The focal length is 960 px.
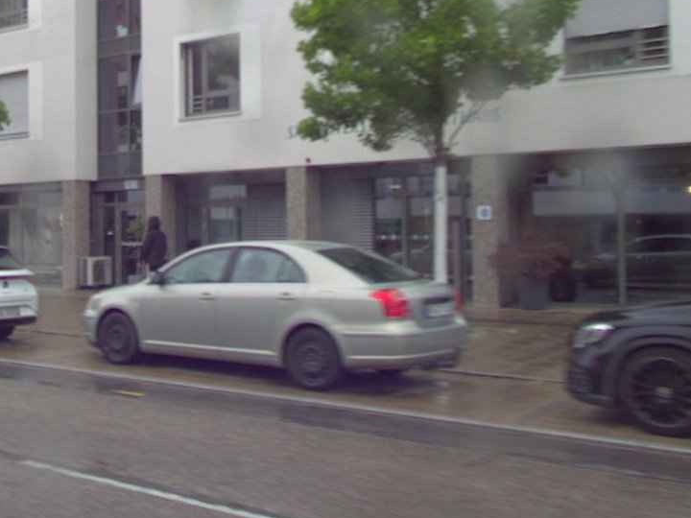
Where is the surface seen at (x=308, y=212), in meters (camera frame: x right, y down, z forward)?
(-0.83, -0.98, 21.10)

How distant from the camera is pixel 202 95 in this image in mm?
22446

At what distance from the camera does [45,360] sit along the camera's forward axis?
1133cm

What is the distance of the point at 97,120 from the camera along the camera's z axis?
82.1ft

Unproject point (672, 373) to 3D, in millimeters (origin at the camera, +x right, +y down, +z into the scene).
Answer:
(2409, 830, 8043)

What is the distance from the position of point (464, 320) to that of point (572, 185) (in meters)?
9.80

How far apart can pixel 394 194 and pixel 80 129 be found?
345 inches

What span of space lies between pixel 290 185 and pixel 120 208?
603 centimetres

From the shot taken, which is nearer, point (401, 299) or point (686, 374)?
point (686, 374)

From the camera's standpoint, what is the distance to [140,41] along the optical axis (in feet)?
79.5

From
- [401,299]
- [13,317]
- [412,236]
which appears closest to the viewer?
[401,299]

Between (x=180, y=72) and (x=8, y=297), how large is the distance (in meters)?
11.5

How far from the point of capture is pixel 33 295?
1278 cm

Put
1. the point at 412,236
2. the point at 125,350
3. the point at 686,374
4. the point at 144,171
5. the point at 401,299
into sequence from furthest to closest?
the point at 144,171
the point at 412,236
the point at 125,350
the point at 401,299
the point at 686,374

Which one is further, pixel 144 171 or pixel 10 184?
pixel 10 184

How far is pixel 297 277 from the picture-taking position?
36.1 feet

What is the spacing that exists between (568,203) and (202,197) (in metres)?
8.44

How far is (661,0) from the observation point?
58.3ft

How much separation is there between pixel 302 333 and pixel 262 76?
1273cm

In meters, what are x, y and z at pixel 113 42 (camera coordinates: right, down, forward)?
(-6.08, -5.57, 24.56)

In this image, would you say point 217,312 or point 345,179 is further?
point 345,179

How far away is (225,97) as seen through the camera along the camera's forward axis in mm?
22155

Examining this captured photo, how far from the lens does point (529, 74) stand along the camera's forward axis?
1510 cm
